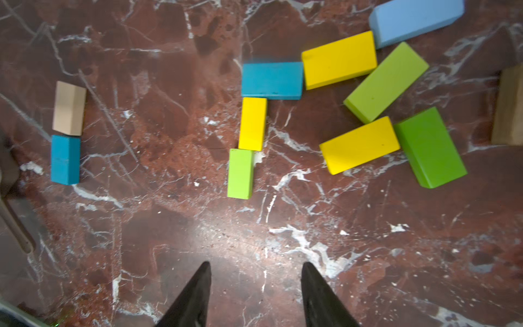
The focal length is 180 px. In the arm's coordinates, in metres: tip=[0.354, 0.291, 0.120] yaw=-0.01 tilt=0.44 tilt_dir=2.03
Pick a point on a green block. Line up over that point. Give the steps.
Green block: pixel (404, 66)
Going straight down, the gripper lands at: (277, 205)
Gap right in the picture ≈ 0.108 m
Gap up in the picture ≈ 0.125 m
Picture right, in the arm's axes = (cos(yaw), sin(yaw)) = (cos(-0.01), sin(-0.01)) = (1.000, -0.010)
Picture up, in the arm's axes = (-sin(yaw), cos(yaw)) = (0.010, 1.000)
Move = gap right × picture right + gap up × picture up = 0.108 × (1.000, -0.010) + 0.125 × (0.010, 1.000) = (0.109, 0.124) m
Target = tip + move = (0.354, 0.291) + (0.109, 0.124) = (0.463, 0.415) m
Distance to move = √(0.109² + 0.124²) = 0.165 m
Lined up to begin with (within 0.02 m)? 0.165 ≥ 0.02, so no
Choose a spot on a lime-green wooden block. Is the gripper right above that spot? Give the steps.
Lime-green wooden block: pixel (240, 157)
Going straight down, the gripper lands at: (277, 205)
Gap right in the picture ≈ -0.038 m
Gap up in the picture ≈ 0.050 m
Picture right, in the arm's axes = (cos(yaw), sin(yaw)) = (cos(-0.01), sin(-0.01)) = (1.000, -0.010)
Picture up, in the arm's axes = (-sin(yaw), cos(yaw)) = (0.010, 1.000)
Move = gap right × picture right + gap up × picture up = -0.038 × (1.000, -0.010) + 0.050 × (0.010, 1.000) = (-0.037, 0.050) m
Target = tip + move = (0.354, 0.291) + (-0.037, 0.050) = (0.317, 0.341) m
Distance to move = √((-0.037)² + 0.050²) = 0.062 m
Lined up (within 0.02 m)? 0.062 ≥ 0.02, so no
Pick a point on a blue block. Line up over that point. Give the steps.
Blue block: pixel (271, 81)
Going straight down, the gripper lands at: (277, 205)
Gap right in the picture ≈ -0.006 m
Gap up in the picture ≈ 0.120 m
Picture right, in the arm's axes = (cos(yaw), sin(yaw)) = (cos(-0.01), sin(-0.01)) = (1.000, -0.010)
Picture up, in the arm's axes = (-sin(yaw), cos(yaw)) = (0.010, 1.000)
Move = gap right × picture right + gap up × picture up = -0.006 × (1.000, -0.010) + 0.120 × (0.010, 1.000) = (-0.005, 0.120) m
Target = tip + move = (0.354, 0.291) + (-0.005, 0.120) = (0.349, 0.411) m
Distance to move = √((-0.005)² + 0.120²) = 0.120 m
Lined up to begin with (within 0.02 m)? 0.120 ≥ 0.02, so no
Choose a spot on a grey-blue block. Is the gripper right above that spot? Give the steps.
Grey-blue block: pixel (64, 144)
Going straight down, the gripper lands at: (277, 205)
Gap right in the picture ≈ -0.278 m
Gap up in the picture ≈ 0.061 m
Picture right, in the arm's axes = (cos(yaw), sin(yaw)) = (cos(-0.01), sin(-0.01)) = (1.000, -0.010)
Picture up, in the arm's axes = (-sin(yaw), cos(yaw)) = (0.010, 1.000)
Move = gap right × picture right + gap up × picture up = -0.278 × (1.000, -0.010) + 0.061 × (0.010, 1.000) = (-0.277, 0.064) m
Target = tip + move = (0.354, 0.291) + (-0.277, 0.064) = (0.077, 0.355) m
Distance to move = √((-0.277)² + 0.064²) = 0.284 m
Lined up (within 0.02 m)? 0.284 ≥ 0.02, so no
